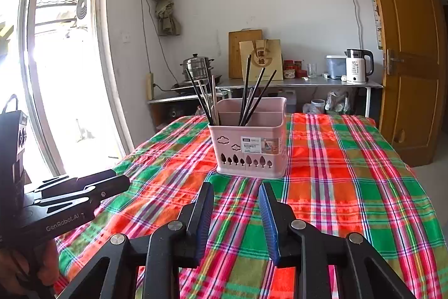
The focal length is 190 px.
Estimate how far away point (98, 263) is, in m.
0.049
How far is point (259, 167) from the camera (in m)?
0.376
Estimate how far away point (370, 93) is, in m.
1.040
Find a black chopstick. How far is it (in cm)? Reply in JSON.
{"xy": [250, 114], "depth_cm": 36.6}
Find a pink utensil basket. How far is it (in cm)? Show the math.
Location: (254, 149)
Endpoints: (212, 139), (285, 137)
Apparent size = √((285 - 212)² + (139 - 137)²) = 73 px
Physical size ≈ 14.5 cm
Distance from the camera = focal length × physical size / apparent size = 190 × 14.5 / 73 = 37.7 cm
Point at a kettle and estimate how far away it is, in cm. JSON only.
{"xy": [357, 74], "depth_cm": 102.9}
